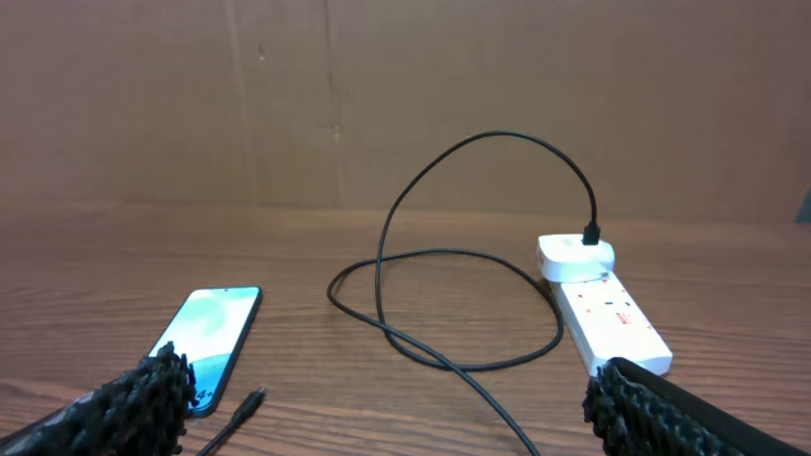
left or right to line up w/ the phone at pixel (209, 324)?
Left
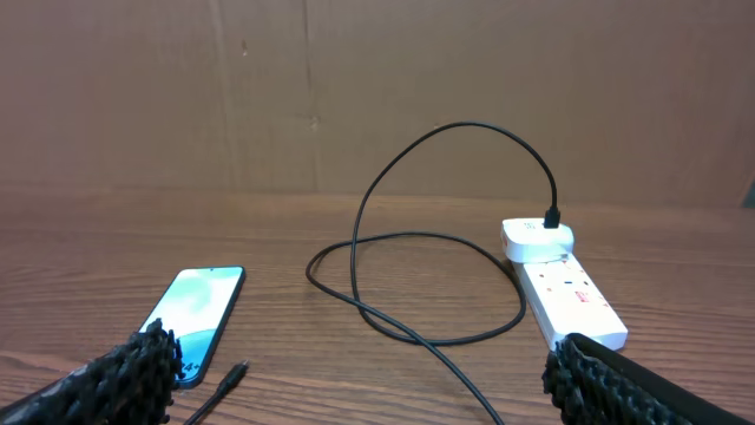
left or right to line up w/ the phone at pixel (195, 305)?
Left
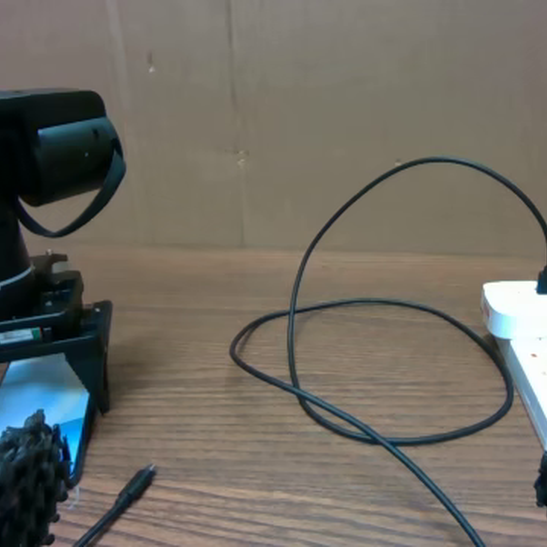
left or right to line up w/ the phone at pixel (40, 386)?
Left
